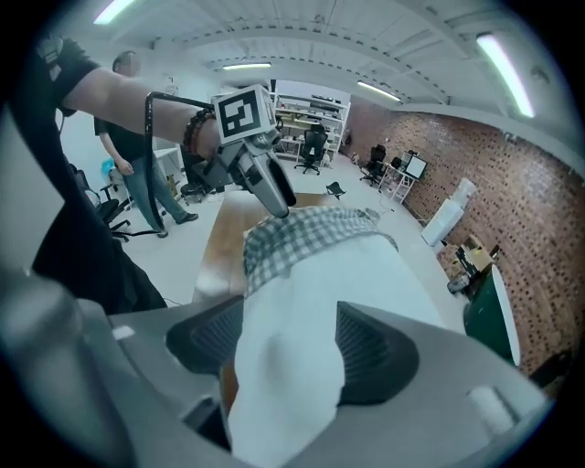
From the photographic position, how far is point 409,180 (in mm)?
2565

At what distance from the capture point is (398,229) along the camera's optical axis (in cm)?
200.8

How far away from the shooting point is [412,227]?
2174 mm

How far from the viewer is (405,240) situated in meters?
1.816

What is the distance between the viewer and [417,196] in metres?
2.488

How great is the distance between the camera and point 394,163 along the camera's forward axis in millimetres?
2656

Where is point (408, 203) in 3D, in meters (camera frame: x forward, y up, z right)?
(2.728, 0.640, 2.790)

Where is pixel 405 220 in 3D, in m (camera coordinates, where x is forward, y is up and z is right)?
(2.285, 0.183, 2.237)

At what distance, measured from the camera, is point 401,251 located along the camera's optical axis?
1.616m

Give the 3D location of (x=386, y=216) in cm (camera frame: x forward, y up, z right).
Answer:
(226.2, 25.5, 173.7)

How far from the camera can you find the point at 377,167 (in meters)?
3.158

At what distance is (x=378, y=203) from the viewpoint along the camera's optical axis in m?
2.607
